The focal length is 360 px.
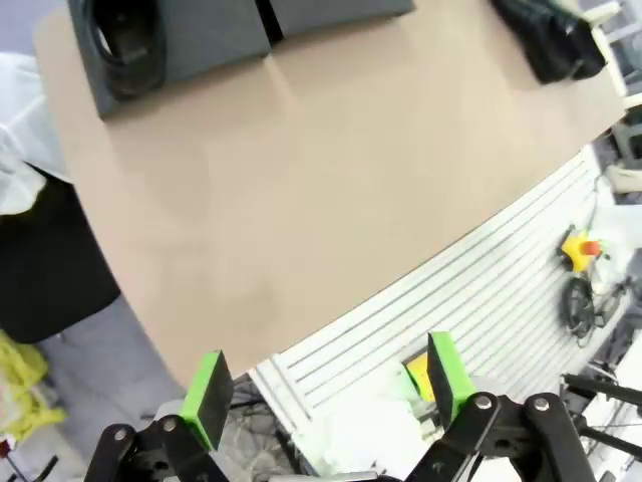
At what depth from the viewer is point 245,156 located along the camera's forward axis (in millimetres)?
435

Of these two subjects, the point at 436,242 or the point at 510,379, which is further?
the point at 510,379

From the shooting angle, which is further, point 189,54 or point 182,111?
point 182,111

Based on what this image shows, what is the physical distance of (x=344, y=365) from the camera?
2.043 ft

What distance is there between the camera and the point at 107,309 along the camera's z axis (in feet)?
3.859

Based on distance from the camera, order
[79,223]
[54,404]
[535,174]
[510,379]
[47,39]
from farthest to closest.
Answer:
1. [54,404]
2. [79,223]
3. [510,379]
4. [535,174]
5. [47,39]

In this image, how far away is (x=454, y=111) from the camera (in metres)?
0.522

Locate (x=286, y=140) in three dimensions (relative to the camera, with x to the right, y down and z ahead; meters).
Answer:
(-0.047, -0.138, 0.450)

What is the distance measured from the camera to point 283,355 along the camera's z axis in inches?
23.43

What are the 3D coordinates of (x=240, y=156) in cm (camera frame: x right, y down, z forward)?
(-10.3, -11.4, 43.4)

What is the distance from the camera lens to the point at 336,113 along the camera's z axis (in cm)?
46.8

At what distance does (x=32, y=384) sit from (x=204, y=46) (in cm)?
133.1

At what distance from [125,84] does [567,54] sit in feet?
2.353

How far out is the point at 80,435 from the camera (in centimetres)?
112.8

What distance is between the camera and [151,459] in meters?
0.088

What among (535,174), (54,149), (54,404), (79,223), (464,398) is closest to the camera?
(464,398)

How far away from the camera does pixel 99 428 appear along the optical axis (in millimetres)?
1153

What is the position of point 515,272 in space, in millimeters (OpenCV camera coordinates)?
(426, 54, 731)

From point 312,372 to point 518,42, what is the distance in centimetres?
74.6

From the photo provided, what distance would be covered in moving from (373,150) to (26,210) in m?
0.915

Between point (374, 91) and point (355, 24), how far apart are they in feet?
0.379

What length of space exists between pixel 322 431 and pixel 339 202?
40.7 cm
